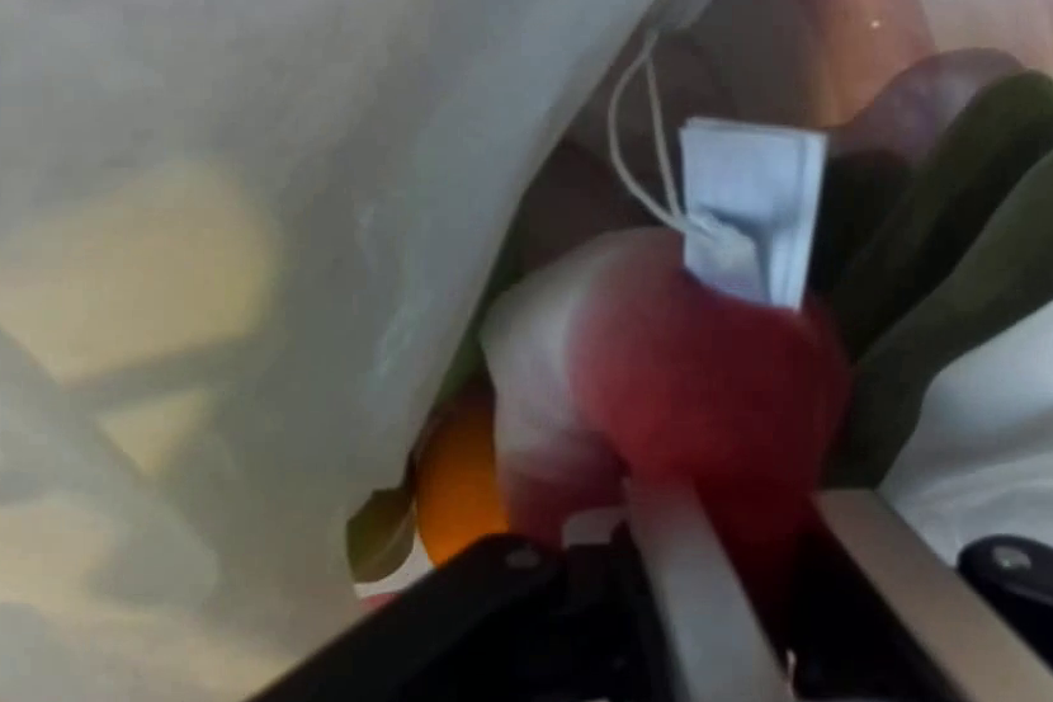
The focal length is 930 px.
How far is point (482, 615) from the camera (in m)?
0.105
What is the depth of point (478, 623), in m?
0.104
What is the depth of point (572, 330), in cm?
14.0
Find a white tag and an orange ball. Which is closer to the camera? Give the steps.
White tag: at (751, 165), depth ≈ 12.6 cm
Orange ball: at (470, 441), depth ≈ 18.7 cm
Compare the depths: 12.6 < 18.7
Closer to the camera: white tag
